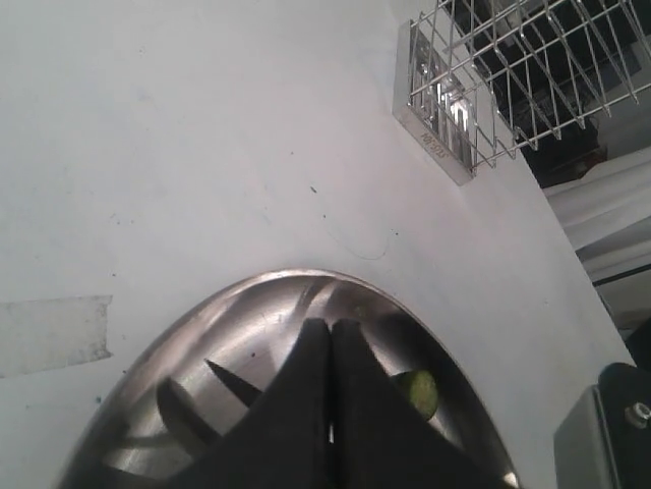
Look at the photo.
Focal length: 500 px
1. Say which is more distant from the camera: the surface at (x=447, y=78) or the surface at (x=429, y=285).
The surface at (x=447, y=78).
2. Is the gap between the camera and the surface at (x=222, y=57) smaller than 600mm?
Yes.
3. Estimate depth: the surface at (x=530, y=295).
Roughly 458mm.
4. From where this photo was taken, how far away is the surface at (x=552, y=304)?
Roughly 495mm.
